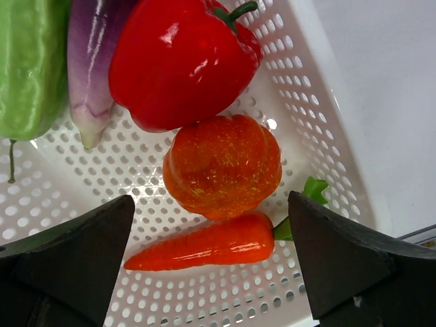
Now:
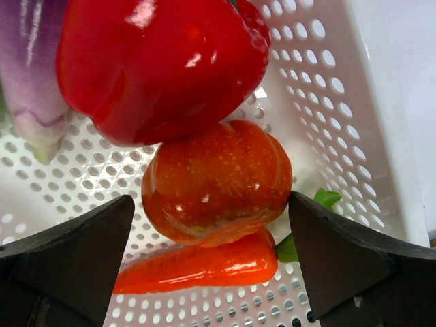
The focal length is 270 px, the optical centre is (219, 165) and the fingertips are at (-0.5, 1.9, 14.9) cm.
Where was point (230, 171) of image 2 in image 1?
[224, 147]
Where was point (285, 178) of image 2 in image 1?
[272, 158]
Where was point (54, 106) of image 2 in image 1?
[103, 101]
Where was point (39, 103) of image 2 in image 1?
[93, 98]
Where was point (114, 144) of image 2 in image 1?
[143, 130]
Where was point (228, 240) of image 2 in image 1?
[229, 214]
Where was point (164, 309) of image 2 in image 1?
[176, 289]
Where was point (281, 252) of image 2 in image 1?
[277, 232]
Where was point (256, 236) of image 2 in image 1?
[256, 218]
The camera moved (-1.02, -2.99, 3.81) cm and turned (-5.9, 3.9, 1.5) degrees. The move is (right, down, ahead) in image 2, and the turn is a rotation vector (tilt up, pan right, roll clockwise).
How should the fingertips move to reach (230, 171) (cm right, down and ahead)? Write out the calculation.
Match in image 1: (224, 147)
Lens distortion: small
With the camera's turn undone = (224, 147) rotated by (5.9, -3.9, -1.5) degrees = (205, 119)
Shift in y = 119 − 171 = -52 px
Pixels from centre = 119 − 165 = -46 px
Depth = (focal length × move down − pixels from centre × move ahead) / shift = (270 × (-2.99) − (-46) × 3.81) / (-52) = (-807.3 − (-175.26)) / (-52) = -632.04 / (-52) = 12.2 cm
Right of the camera = (x − centre x) × depth / focal length = (230 − 219) × 12.2 / 270 = 0.5 cm
Down from the camera = (y − centre y) × depth / focal length = (171 − 165) × 12.2 / 270 = 0.3 cm
Offset = (right, down, depth) − fingertips = (0.5, 0.3, 12.2) − (-0.5, 1.9, 14.9) = (1.0, -1.6, -2.7) cm
Would the fingertips close on that exact spot? no
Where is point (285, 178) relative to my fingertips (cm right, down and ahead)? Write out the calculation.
Match in image 1: (272, 158)
Lens distortion: small
With the camera's turn undone = (272, 158) rotated by (5.9, -3.9, -1.5) degrees = (253, 129)
Shift in y = 129 − 178 = -49 px
Pixels from centre = 129 − 165 = -36 px
Depth = (focal length × move down − pixels from centre × move ahead) / shift = (270 × (-2.99) − (-36) × 3.81) / (-49) = (-807.3 − (-137.16)) / (-49) = -670.14 / (-49) = 13.7 cm
Right of the camera = (x − centre x) × depth / focal length = (285 − 219) × 13.7 / 270 = 3.3 cm
Down from the camera = (y − centre y) × depth / focal length = (178 − 165) × 13.7 / 270 = 0.7 cm
Offset = (right, down, depth) − fingertips = (3.3, 0.7, 13.7) − (-0.5, 1.9, 14.9) = (3.8, -1.2, -1.2) cm
Would the fingertips close on that exact spot? maybe
